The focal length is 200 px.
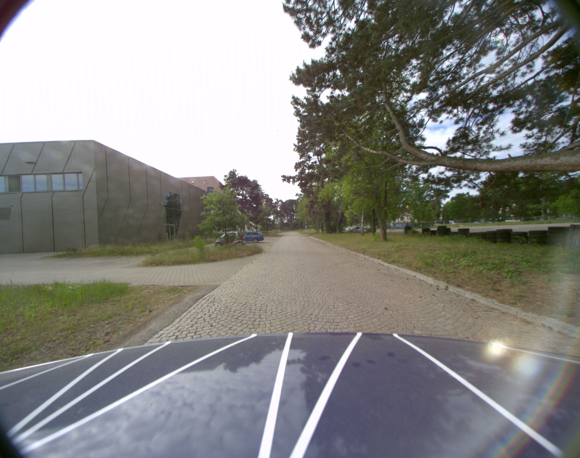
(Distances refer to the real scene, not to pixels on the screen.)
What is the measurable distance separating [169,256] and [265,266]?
538 cm

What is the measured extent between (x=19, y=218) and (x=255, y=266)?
80.6ft

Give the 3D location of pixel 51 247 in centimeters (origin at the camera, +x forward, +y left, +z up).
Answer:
(1835, 2157, -148)

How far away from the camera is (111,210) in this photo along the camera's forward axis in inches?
780

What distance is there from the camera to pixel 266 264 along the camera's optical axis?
1004cm

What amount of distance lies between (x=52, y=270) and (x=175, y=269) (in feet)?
22.0

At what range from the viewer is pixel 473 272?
579 cm

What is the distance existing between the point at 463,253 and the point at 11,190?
1357 inches

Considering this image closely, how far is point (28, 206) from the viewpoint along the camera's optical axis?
18359 mm

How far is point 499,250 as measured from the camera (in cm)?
859

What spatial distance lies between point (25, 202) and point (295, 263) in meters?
25.9

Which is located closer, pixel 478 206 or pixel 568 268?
pixel 568 268

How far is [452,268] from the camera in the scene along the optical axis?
21.5ft

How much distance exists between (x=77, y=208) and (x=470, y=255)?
2839cm

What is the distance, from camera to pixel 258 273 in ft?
26.2

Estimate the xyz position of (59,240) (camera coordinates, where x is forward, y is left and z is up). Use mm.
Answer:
(18420, 20925, -838)

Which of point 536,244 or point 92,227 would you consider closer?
point 536,244

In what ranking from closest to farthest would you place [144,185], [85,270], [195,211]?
[85,270] → [144,185] → [195,211]

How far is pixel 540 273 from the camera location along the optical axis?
5.06 m

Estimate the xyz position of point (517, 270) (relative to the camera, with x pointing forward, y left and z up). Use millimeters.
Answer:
(5591, -6206, -1081)

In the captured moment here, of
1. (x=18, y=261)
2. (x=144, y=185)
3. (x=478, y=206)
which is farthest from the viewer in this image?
(x=144, y=185)

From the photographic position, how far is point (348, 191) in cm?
1360
